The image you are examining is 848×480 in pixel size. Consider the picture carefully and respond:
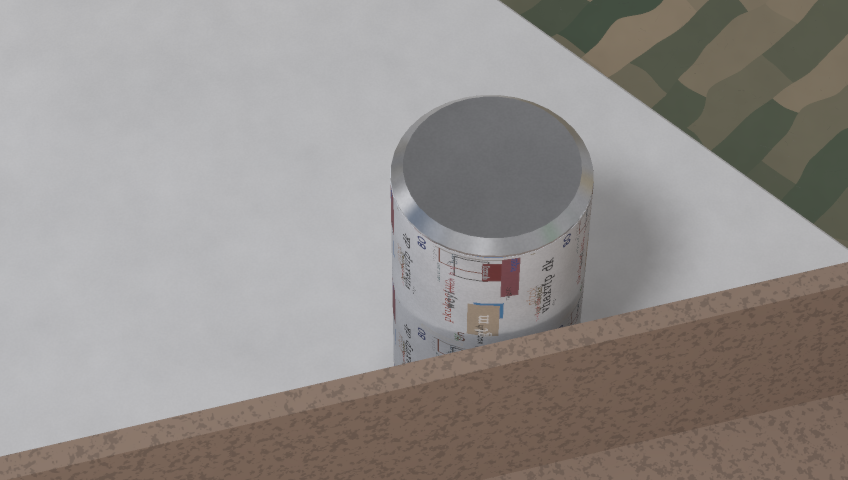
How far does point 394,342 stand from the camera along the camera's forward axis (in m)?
0.839

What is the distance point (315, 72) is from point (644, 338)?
0.222m

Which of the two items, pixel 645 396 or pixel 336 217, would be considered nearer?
pixel 645 396

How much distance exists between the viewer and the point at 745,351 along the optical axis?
812 millimetres

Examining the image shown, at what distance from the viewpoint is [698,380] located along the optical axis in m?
0.819

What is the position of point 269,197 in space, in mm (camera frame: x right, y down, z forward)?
(-59, -16, 910)

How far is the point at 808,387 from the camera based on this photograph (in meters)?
0.844

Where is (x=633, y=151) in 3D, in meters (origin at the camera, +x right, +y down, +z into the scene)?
(0.082, -0.035, 0.924)

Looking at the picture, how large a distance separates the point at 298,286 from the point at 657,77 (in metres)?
1.029

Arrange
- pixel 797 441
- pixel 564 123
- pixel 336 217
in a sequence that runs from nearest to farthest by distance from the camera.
1. pixel 564 123
2. pixel 797 441
3. pixel 336 217

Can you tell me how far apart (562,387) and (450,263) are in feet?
0.229

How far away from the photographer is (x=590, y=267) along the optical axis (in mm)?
891

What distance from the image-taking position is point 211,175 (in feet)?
3.007

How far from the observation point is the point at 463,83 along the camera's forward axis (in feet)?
3.097

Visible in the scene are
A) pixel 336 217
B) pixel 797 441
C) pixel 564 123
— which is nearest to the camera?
pixel 564 123

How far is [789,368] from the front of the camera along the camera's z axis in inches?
32.65

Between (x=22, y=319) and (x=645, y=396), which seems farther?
(x=22, y=319)

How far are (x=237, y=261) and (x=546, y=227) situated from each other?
17.9 cm

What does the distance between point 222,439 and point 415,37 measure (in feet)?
0.818

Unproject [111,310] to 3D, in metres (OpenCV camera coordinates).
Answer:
(-0.116, 0.026, 0.880)

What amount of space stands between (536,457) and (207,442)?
0.421 ft

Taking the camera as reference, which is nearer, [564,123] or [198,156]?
[564,123]

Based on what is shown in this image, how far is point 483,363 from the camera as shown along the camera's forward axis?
0.777 m
